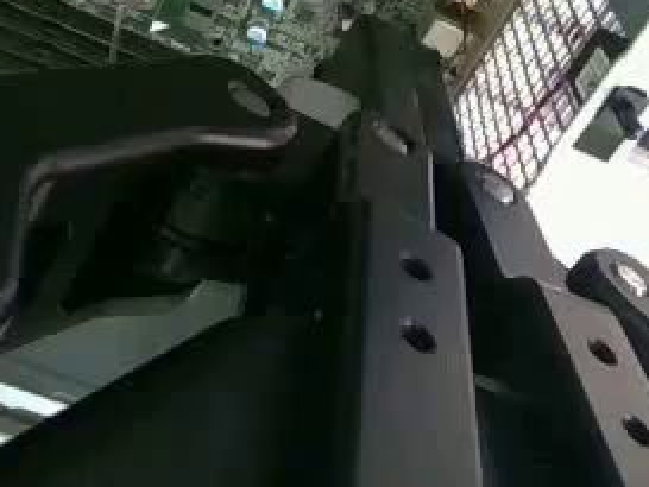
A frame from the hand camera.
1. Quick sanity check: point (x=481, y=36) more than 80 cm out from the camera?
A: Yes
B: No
B
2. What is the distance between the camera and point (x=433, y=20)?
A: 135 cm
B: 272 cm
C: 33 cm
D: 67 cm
C
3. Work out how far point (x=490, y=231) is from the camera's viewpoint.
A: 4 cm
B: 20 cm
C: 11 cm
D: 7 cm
C
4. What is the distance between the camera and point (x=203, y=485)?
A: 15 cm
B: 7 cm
B
